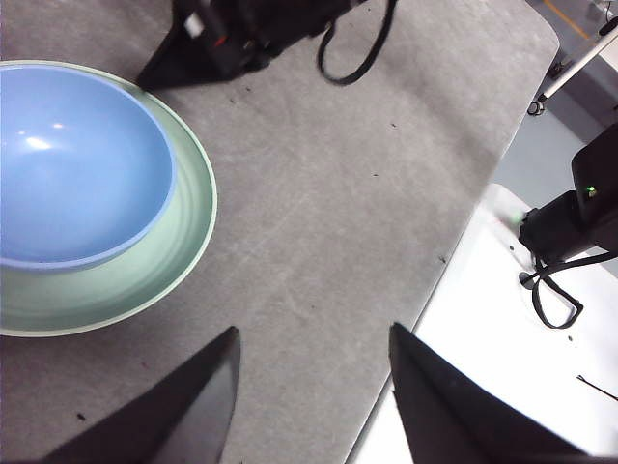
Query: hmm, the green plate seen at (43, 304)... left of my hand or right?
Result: left
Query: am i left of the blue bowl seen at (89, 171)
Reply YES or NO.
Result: NO
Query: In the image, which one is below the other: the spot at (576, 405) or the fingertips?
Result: the spot at (576, 405)
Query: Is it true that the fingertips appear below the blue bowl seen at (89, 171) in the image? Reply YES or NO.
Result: YES
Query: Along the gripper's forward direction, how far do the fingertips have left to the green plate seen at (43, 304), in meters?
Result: 0.122
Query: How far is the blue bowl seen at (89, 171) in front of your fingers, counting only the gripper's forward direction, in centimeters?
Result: 19.0
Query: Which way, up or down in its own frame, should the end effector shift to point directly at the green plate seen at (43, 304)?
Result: down
